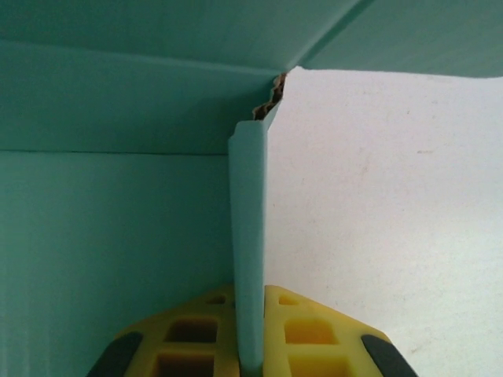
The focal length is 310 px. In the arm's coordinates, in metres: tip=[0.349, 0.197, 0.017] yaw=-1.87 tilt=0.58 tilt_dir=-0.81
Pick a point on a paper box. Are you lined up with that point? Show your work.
Paper box: at (110, 236)
Where the gripper would land: (250, 298)
Gap right in the image: about -0.042 m
Gap up in the image: about 0.023 m
Image right, in the arm's axes = (cos(yaw), sin(yaw)) = (cos(-1.87), sin(-1.87)) = (-0.295, -0.956)
Image up, in the arm's axes = (-sin(yaw), cos(yaw)) = (0.956, -0.295)
Move = gap right * image right + gap up * image up = -0.042 * (-0.295, -0.956) + 0.023 * (0.956, -0.295) = (0.034, 0.033) m
Goal = tip + move = (0.349, 0.197) + (0.034, 0.033) = (0.383, 0.230) m
Distance to move = sqrt(0.034^2 + 0.033^2) = 0.047 m
Lined up (within 0.02 m)? 0.047 >= 0.02, so no
